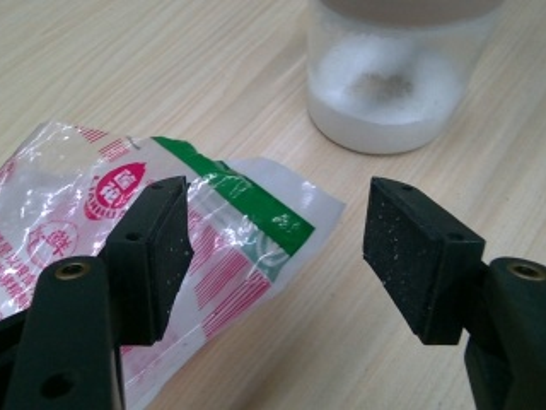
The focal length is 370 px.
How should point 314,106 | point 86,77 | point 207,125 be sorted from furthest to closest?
point 86,77 > point 207,125 > point 314,106

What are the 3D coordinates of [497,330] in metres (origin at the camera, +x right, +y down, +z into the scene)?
(0.040, 0.022, 0.068)

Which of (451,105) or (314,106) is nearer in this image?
(451,105)

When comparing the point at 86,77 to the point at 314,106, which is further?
the point at 86,77

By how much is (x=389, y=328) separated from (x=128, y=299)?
0.117 m

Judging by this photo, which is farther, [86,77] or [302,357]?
[86,77]

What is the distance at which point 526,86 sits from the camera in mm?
215

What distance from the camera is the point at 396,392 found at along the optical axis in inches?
5.65

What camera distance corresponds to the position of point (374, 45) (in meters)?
0.142

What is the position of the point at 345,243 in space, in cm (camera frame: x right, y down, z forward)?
(3.4, 1.8, 17.5)

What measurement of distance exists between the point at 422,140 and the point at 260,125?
8.8cm

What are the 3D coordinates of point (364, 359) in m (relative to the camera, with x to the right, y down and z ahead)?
(0.036, 0.062, 0.150)

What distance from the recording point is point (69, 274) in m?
0.067

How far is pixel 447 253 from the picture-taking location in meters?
0.074

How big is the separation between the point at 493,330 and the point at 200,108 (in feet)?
0.649

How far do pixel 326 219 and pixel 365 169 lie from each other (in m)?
0.088

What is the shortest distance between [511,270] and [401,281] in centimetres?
2.3

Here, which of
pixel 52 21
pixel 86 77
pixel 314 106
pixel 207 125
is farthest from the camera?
pixel 52 21

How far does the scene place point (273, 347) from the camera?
0.507 feet

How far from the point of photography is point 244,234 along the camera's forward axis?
0.414 feet

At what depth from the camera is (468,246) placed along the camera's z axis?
7.4 cm

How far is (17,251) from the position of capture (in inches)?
5.21

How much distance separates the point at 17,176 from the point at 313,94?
14.1 centimetres
